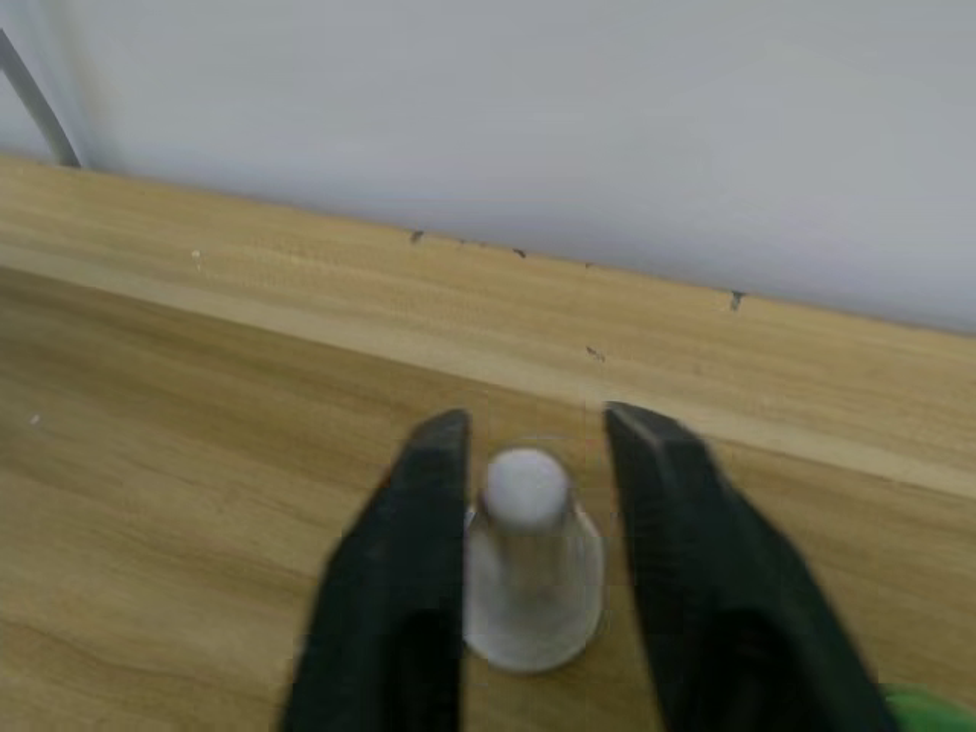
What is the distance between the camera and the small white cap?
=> 3.5in
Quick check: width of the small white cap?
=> 0.5in
